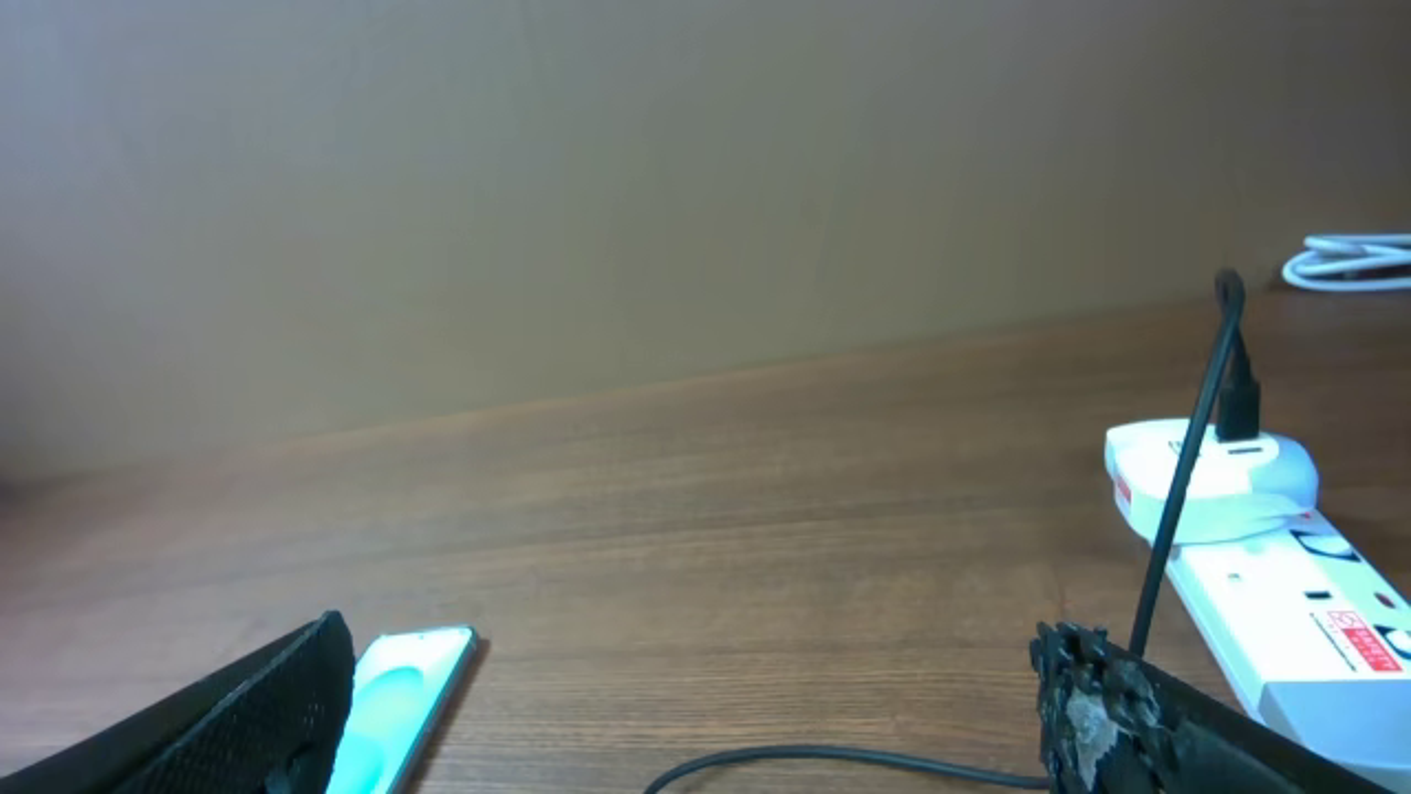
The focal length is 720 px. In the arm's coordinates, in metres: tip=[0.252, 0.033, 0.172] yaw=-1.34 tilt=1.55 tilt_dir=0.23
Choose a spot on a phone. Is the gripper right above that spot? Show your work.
Phone: pixel (413, 662)
Where the gripper would land: below the picture
Error right in the picture ≈ -0.200 m
Error up in the picture ≈ 0.210 m
Picture right, in the arm's axes = (cos(yaw), sin(yaw)) = (cos(-1.34), sin(-1.34)) = (0.229, -0.973)
Picture up, in the arm's axes = (-sin(yaw), cos(yaw)) = (0.973, 0.229)
Move = error right · picture right + error up · picture up = -0.200 · (0.229, -0.973) + 0.210 · (0.973, 0.229) = (0.159, 0.243) m
New position = tip + move = (0.252, 0.033) + (0.159, 0.243) = (0.411, 0.276) m
Distance to move = √(0.159² + 0.243²) = 0.290 m
Lined up (within 0.02 m)? 0.290 ≥ 0.02, so no
